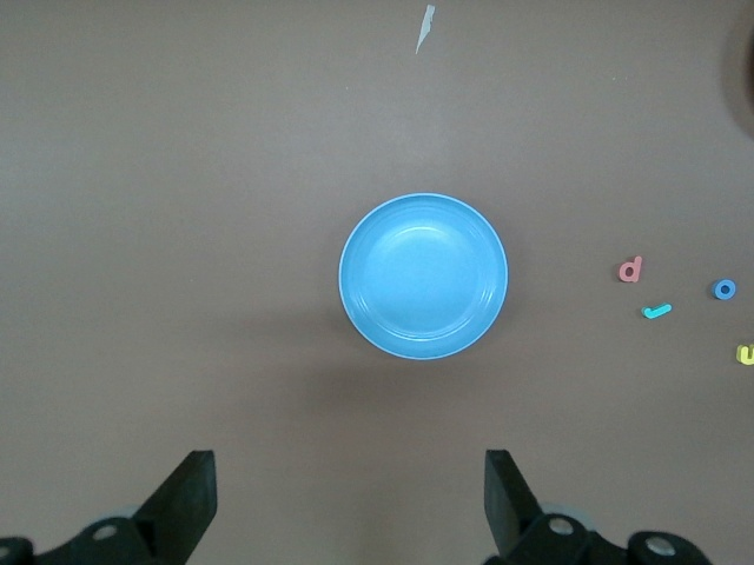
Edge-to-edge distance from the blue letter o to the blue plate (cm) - 26cm
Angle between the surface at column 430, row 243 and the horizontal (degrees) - 1°
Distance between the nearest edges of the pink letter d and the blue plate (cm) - 14cm
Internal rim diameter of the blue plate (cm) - 18cm
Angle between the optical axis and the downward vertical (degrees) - 8°
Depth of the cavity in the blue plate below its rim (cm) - 2cm
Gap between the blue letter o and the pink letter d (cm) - 9cm
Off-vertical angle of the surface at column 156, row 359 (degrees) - 90°
